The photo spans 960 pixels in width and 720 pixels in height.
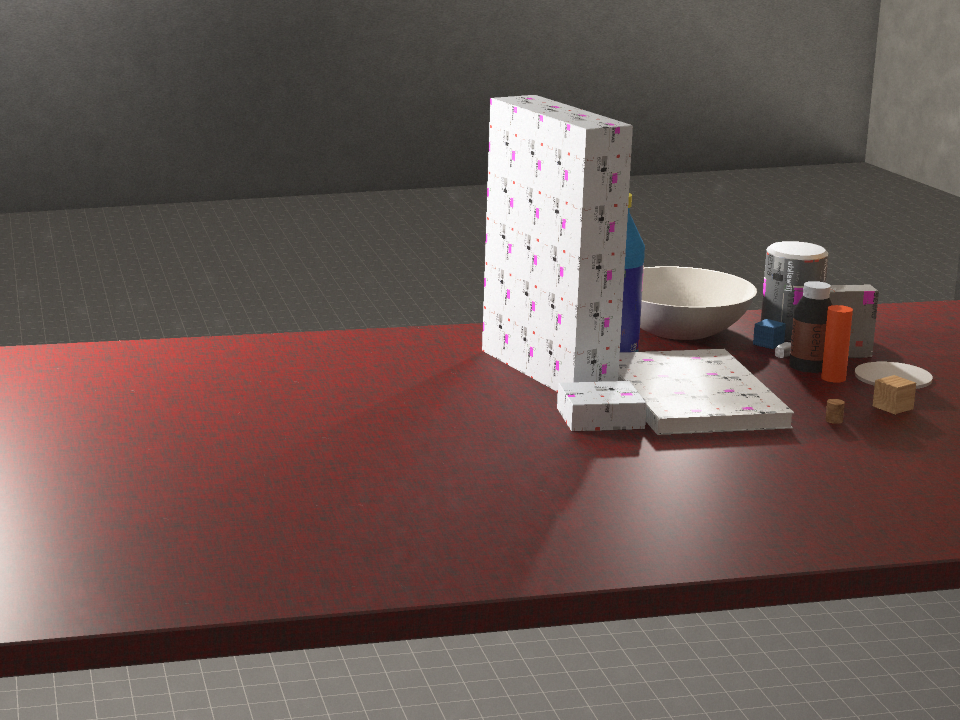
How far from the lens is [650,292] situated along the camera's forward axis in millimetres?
2306

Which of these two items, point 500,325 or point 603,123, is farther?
point 500,325

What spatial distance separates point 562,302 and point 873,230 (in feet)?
11.940

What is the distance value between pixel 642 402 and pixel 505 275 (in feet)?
0.865

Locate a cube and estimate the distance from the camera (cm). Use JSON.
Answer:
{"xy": [769, 333], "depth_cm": 218.6}

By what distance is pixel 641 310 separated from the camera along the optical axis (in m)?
2.176

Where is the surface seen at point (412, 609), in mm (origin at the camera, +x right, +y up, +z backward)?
(-55, -204, -1498)

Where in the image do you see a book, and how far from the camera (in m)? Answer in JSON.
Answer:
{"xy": [701, 392], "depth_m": 1.977}

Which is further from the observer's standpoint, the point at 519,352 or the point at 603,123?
the point at 519,352

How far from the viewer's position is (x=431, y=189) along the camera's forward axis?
18.939 feet

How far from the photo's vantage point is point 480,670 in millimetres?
2749

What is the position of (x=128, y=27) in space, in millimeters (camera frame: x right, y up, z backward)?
(-1013, 959, -5283)

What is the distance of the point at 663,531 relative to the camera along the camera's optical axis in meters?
1.662

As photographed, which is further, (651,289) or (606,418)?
(651,289)

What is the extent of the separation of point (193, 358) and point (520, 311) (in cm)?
37.7

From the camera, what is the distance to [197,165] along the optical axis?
548.5 cm

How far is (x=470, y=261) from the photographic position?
16.294ft

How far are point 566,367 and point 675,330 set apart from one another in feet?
0.780

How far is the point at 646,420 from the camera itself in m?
1.934
